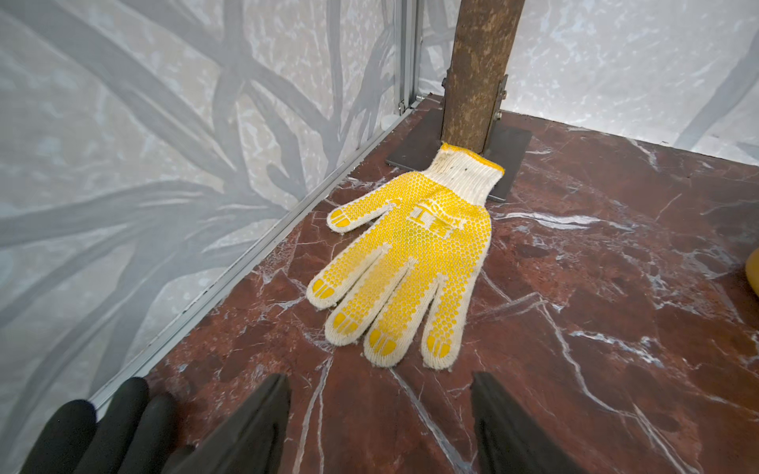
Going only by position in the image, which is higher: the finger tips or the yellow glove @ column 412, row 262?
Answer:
the yellow glove @ column 412, row 262
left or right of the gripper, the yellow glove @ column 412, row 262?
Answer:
right
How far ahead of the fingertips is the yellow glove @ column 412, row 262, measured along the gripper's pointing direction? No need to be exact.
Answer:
about 13 centimeters
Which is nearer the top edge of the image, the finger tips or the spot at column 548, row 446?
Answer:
the finger tips
